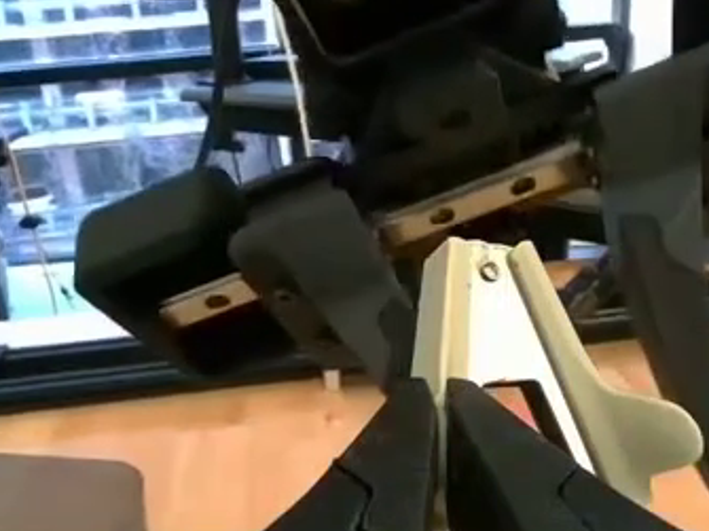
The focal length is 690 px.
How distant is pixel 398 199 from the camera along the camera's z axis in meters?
0.172

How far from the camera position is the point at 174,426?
1.614 feet

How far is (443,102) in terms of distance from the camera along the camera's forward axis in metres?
0.162

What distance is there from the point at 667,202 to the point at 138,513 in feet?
0.874

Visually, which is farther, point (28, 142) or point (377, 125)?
point (28, 142)

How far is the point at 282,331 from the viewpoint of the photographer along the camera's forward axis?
0.610 ft

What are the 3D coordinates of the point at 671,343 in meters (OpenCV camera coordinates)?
(0.070, 0.017, 0.148)

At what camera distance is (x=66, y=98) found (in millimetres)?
2918

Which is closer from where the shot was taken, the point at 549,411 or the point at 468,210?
the point at 549,411

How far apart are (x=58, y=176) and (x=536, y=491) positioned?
10.547 feet

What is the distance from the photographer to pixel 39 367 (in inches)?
22.17

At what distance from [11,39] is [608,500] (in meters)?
3.220

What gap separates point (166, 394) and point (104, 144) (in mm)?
2709

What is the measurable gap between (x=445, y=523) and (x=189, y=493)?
365mm

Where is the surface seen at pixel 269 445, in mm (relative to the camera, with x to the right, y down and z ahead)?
(-57, 122, 463)

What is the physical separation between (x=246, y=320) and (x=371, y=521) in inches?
4.73

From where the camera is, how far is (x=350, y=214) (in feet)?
0.516

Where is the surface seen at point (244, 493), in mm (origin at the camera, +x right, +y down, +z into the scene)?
(-68, 142, 420)

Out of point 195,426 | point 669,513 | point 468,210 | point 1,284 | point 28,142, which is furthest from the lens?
point 28,142

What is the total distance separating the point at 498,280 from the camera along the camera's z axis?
0.136m

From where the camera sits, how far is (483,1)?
0.494ft

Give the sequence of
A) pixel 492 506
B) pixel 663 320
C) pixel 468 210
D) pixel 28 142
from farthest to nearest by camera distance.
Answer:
pixel 28 142, pixel 468 210, pixel 663 320, pixel 492 506
